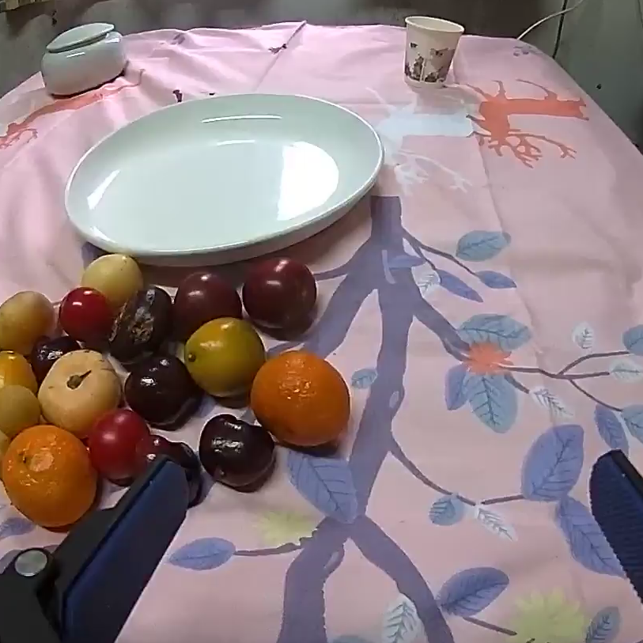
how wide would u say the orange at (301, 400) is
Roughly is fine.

Approximately 5 cm.

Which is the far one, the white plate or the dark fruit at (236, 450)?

Probably the white plate.

